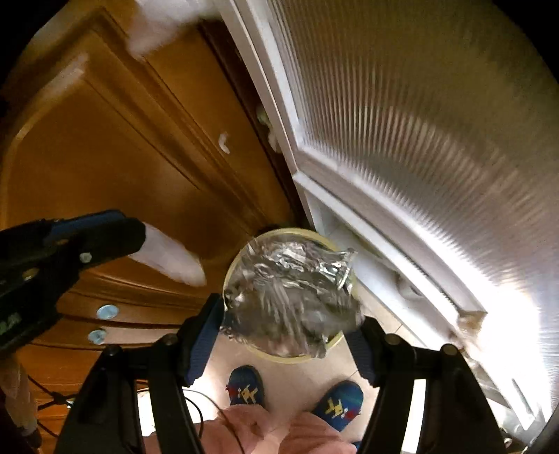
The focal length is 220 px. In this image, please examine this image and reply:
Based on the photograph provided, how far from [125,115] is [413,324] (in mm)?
613

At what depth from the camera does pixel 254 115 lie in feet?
0.743

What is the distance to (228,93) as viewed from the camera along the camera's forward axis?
0.184 m

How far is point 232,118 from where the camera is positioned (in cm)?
21.1

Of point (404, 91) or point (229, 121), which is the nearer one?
point (404, 91)

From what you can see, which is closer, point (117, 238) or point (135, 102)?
point (117, 238)

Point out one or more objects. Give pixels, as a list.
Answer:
- bottle [167,257]

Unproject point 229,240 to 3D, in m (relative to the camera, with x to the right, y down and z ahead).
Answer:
(-0.091, 0.002, 0.379)

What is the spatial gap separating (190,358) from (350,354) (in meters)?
0.550

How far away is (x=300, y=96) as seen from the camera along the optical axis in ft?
0.457

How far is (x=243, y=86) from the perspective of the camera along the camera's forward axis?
187mm

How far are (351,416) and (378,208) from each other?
551 millimetres

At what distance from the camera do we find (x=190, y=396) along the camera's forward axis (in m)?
0.545

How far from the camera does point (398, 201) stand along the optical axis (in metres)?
0.149

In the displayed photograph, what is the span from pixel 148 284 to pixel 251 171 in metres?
0.241

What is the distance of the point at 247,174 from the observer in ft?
0.961

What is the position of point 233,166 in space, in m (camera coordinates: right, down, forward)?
(-0.062, -0.095, 0.265)

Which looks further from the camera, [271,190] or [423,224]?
[271,190]
